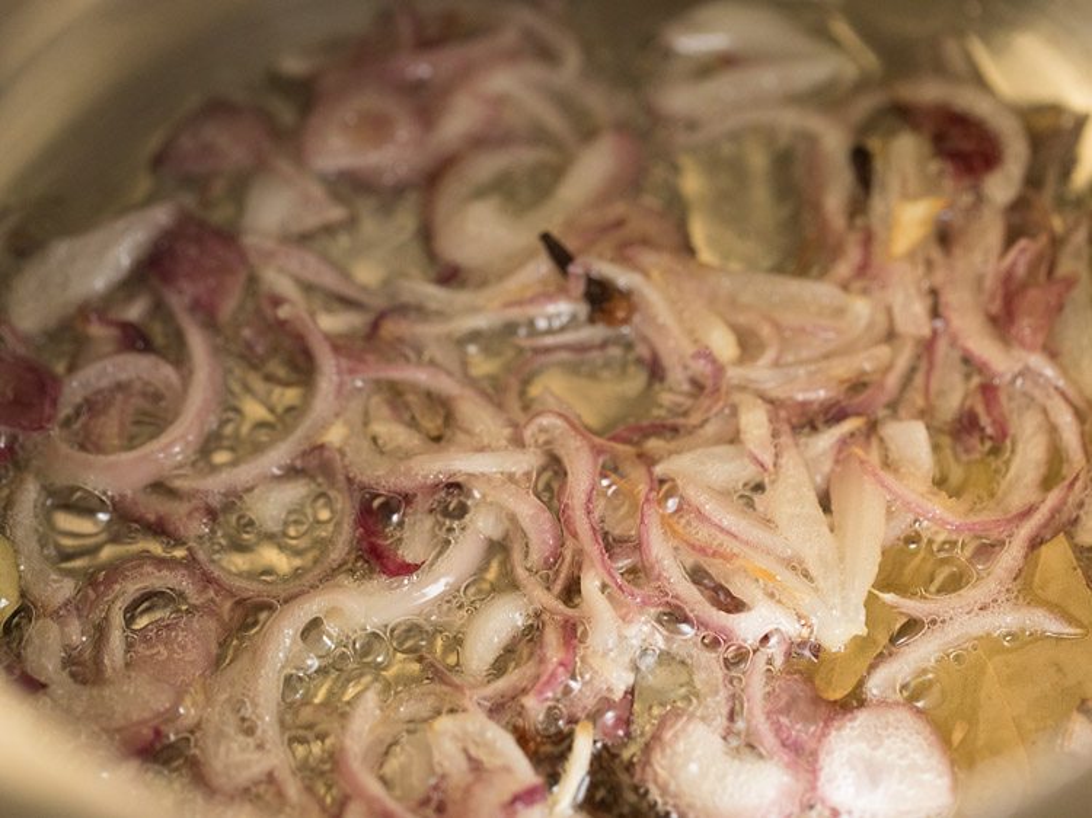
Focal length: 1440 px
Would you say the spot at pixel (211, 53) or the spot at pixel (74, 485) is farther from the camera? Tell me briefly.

The spot at pixel (211, 53), by depth.

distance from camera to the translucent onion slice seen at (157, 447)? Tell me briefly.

It's about 19.5cm away.

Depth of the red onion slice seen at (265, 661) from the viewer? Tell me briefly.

It's 17.8cm away.

